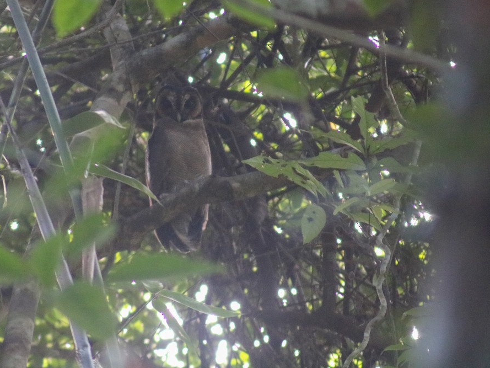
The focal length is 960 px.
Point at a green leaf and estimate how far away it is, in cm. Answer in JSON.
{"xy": [161, 267], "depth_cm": 106.2}
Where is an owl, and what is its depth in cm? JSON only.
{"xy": [178, 161], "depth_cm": 247.1}
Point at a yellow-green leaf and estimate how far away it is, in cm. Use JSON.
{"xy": [77, 0], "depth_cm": 114.1}
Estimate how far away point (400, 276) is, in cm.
186.1
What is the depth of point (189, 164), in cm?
247.4
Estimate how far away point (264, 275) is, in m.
2.033
